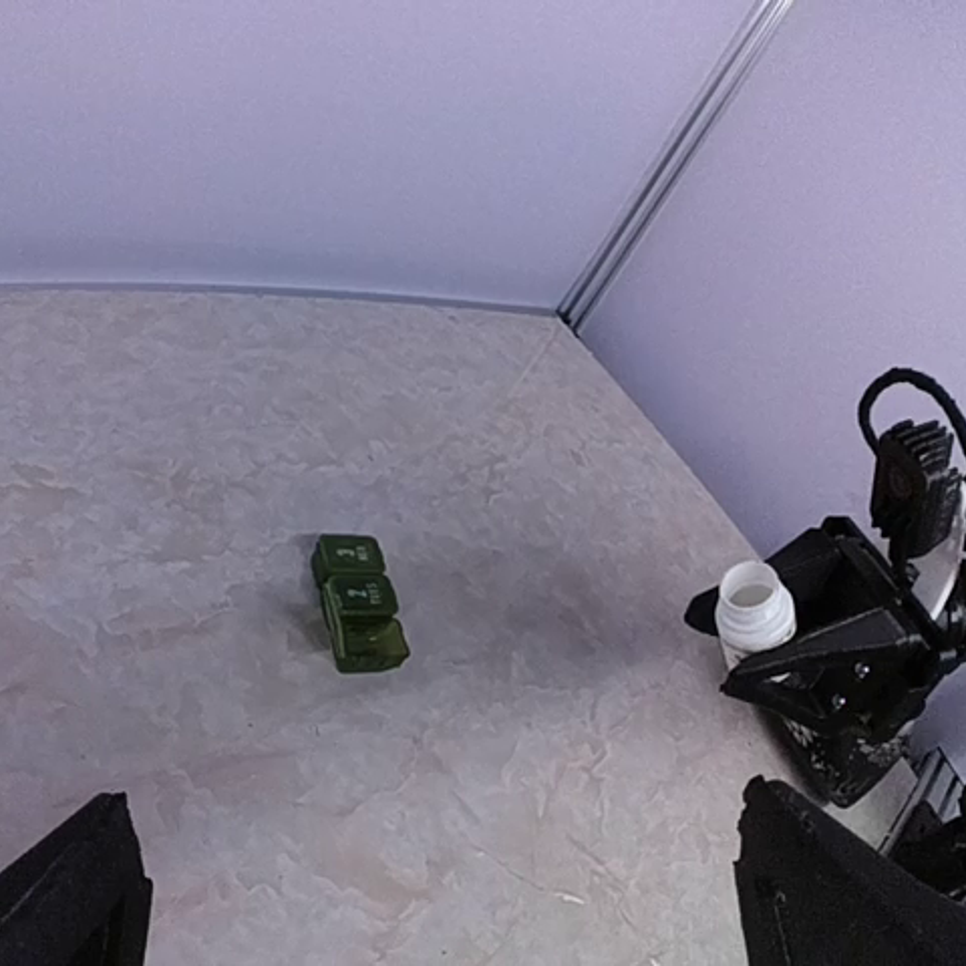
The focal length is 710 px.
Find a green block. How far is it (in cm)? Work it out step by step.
Pixel: (341, 552)
Edge pixels: (312, 563), (379, 548)
Apparent size = √((379 - 312)² + (563 - 548)²) = 69 px
True size ≈ 4.4 cm
Distance from the camera = focal length × true size / apparent size = 710 × 4.4 / 69 = 45.3 cm
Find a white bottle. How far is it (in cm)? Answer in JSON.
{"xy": [757, 608], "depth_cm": 25.2}
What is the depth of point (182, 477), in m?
0.446
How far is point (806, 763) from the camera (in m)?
0.498
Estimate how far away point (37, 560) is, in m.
0.356
